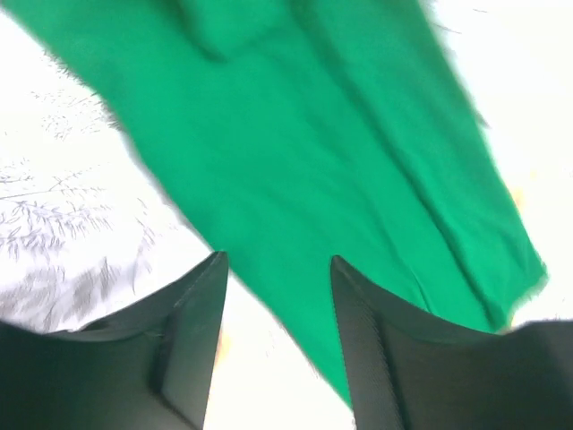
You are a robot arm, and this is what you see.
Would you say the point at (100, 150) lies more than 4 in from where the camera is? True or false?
True
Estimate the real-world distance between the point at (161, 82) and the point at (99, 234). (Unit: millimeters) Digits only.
87
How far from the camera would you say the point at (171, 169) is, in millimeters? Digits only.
197
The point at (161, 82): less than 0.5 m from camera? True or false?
True
